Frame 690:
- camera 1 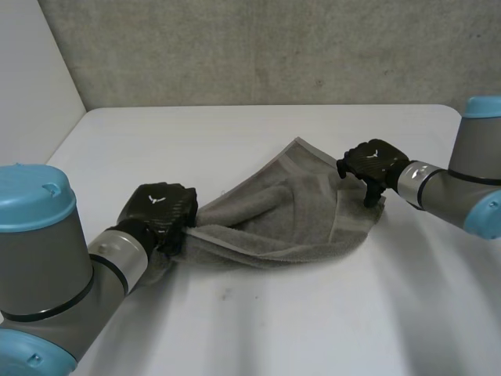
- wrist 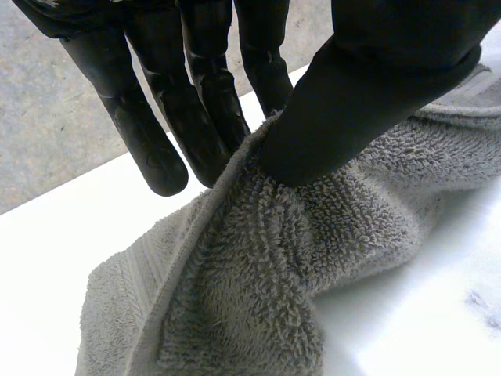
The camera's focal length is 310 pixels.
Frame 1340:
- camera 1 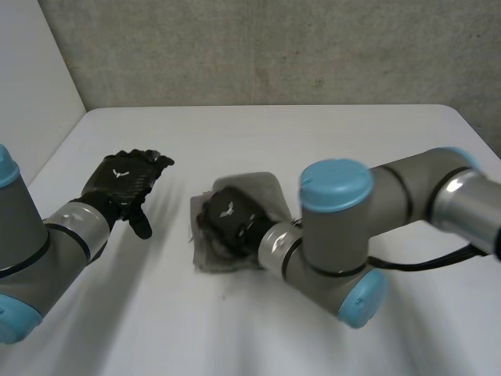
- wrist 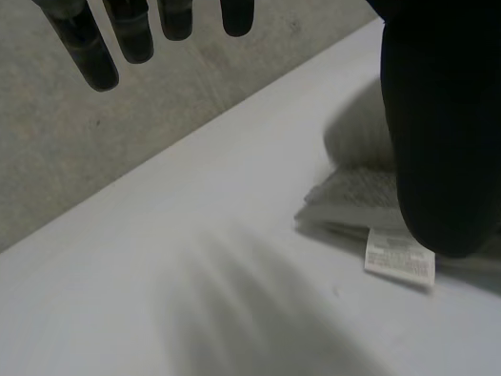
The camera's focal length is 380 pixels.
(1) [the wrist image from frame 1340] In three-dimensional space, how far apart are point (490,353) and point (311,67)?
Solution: I'd say 24.7 inches.
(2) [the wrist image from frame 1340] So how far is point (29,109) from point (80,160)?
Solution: 4.3 inches
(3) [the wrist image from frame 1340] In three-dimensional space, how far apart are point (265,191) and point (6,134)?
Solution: ~17.8 inches
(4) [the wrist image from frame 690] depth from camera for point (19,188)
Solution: The depth is 23.9 inches.
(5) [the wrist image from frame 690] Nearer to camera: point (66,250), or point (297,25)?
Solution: Point (66,250) is nearer.
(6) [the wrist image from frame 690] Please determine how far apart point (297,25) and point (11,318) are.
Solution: ~32.8 inches
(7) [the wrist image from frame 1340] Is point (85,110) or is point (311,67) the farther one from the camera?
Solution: Point (311,67), I'd say.
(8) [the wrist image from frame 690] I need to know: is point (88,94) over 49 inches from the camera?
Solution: No.
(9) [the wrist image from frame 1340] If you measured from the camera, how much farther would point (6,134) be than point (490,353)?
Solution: About 16.2 inches.
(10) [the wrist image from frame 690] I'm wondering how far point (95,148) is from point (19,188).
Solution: The distance is about 6.3 inches.
